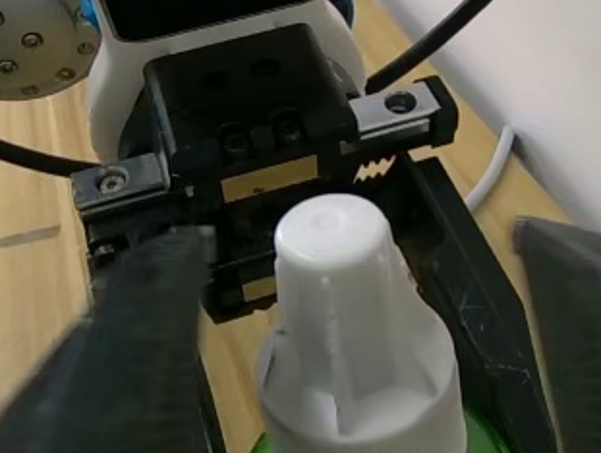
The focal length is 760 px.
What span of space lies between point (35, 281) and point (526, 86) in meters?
0.294

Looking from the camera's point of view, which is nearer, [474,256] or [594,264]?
[594,264]

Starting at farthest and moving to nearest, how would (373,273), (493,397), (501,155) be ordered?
1. (501,155)
2. (493,397)
3. (373,273)

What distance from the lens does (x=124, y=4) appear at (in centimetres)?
12.3

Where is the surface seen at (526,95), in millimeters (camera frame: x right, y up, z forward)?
(130, 75, 431)

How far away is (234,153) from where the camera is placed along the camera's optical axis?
13.6 cm

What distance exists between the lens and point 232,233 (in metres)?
0.147

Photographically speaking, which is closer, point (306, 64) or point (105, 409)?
point (105, 409)

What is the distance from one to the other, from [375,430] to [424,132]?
0.064 meters

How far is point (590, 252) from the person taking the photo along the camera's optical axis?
84 millimetres

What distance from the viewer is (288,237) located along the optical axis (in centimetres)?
9.7

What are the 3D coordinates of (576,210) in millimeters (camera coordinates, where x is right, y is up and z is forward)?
(150, 9, 411)

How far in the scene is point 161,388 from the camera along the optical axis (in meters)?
0.072

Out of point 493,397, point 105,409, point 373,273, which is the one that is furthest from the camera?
point 493,397

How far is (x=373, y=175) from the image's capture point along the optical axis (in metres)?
0.152

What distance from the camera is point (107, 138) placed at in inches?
6.81

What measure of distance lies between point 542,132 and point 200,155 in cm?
33.1

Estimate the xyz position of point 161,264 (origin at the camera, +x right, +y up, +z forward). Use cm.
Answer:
(-1.6, -0.4, 8.5)

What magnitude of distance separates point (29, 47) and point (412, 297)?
148mm

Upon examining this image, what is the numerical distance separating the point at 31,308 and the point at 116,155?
0.248 m

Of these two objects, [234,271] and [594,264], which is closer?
[594,264]

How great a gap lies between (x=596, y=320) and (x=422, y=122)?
0.071m

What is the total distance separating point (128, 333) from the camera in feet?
0.249
